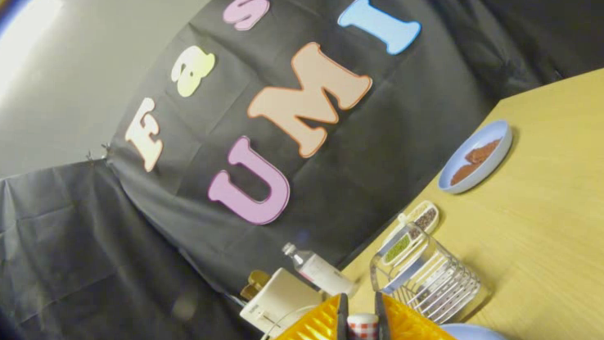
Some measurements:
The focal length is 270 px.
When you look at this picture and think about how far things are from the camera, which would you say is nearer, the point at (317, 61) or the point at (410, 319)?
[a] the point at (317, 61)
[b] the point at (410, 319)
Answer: [b]
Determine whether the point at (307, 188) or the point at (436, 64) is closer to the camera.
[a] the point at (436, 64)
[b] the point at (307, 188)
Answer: [a]
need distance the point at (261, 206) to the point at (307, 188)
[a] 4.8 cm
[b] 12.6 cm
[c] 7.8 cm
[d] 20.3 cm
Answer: [d]
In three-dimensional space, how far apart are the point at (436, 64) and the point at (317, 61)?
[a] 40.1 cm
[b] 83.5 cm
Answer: [a]
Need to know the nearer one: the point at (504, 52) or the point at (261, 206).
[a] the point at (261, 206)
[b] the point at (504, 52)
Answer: [b]
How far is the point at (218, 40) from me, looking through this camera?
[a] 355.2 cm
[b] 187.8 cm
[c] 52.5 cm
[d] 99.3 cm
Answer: [d]
